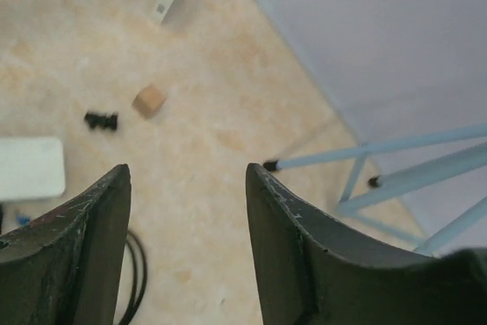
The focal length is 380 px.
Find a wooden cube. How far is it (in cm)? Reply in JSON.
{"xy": [150, 98], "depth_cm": 50.8}
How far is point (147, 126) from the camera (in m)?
0.522
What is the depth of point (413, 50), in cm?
61.4
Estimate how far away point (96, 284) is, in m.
0.092
